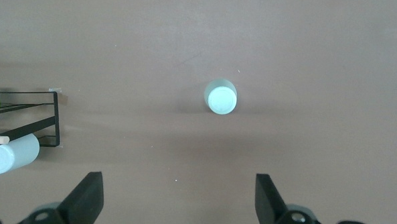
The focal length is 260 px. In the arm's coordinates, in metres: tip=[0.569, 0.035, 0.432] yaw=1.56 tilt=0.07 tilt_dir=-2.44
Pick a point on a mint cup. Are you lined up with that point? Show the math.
Mint cup: pixel (221, 97)
Going straight down, the gripper lands at: (202, 100)
Gap right in the image: about 0.041 m
Gap up in the image: about 0.014 m
Image right, in the arm's axes = (cos(yaw), sin(yaw)) = (cos(1.56), sin(1.56)) = (0.011, 1.000)
Image up, in the arm's axes = (-sin(yaw), cos(yaw)) = (-1.000, 0.011)
Move = gap right * image right + gap up * image up = 0.041 * (0.011, 1.000) + 0.014 * (-1.000, 0.011) = (-0.014, 0.041) m
Target = tip + move = (0.569, 0.035) + (-0.014, 0.041) = (0.555, 0.076) m
Length of the move = sqrt((-0.014)^2 + 0.041^2) = 0.043 m
Lined up (within 0.02 m)? 0.043 >= 0.02, so no
